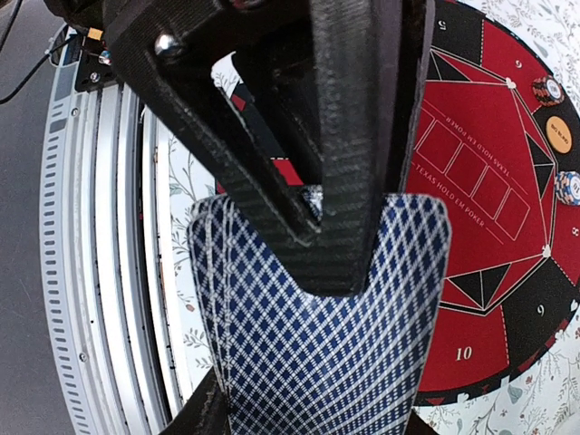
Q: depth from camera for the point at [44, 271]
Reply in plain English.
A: 10.5 in.
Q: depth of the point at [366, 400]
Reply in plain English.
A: 2.5 in or so.
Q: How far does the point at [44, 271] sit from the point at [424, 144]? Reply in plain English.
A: I'd say 16.9 in.
